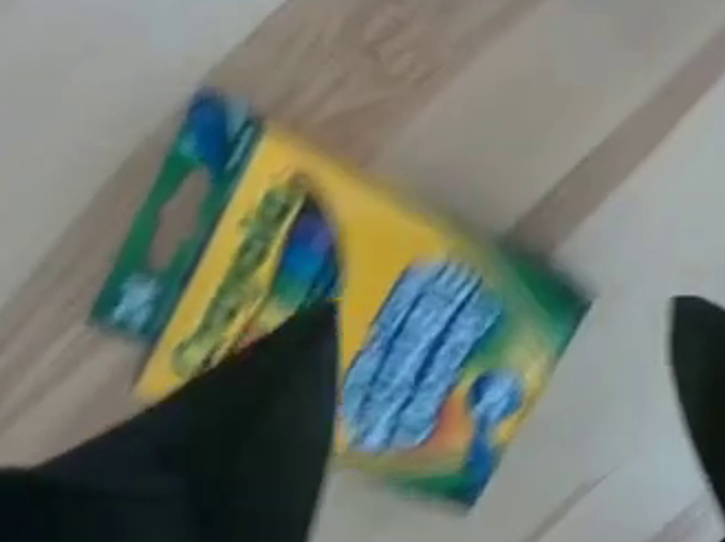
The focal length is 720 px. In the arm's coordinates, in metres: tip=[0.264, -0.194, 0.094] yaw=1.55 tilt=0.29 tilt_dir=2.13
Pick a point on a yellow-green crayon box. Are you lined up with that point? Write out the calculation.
Yellow-green crayon box: at (459, 313)
Going straight down, the gripper lands at: (406, 229)
Gap right in the image ≈ 0.013 m
Gap up in the image ≈ -0.023 m
Image right, in the arm's axes = (cos(yaw), sin(yaw)) = (cos(1.55), sin(1.55)) = (0.021, 1.000)
Image up, in the arm's axes = (-sin(yaw), cos(yaw)) = (-1.000, 0.021)
Move = gap right × image right + gap up × image up = 0.013 × (0.021, 1.000) + (-0.023) × (-1.000, 0.021) = (0.023, 0.013) m
New position = tip + move = (0.264, -0.194) + (0.023, 0.013) = (0.287, -0.181) m
Length of the move = √(0.023² + 0.013²) = 0.026 m
Lined up (within 0.02 m)? 0.026 ≥ 0.02, so no
